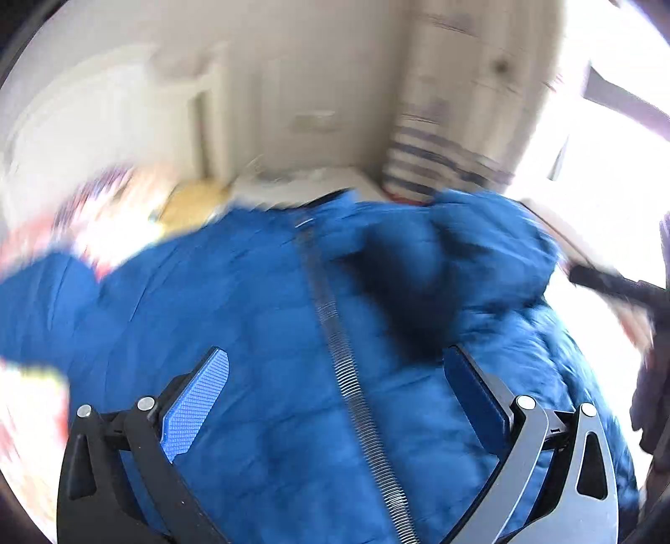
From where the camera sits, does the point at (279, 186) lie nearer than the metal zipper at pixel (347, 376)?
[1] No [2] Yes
[1]
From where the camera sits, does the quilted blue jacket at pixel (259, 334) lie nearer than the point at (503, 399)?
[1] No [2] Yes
[1]
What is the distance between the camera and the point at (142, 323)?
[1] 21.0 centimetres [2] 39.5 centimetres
[1]
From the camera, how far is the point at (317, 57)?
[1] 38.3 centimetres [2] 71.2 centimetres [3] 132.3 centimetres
[2]
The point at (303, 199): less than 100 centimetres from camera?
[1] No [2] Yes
[2]
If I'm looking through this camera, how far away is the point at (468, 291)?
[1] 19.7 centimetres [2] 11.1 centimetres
[1]
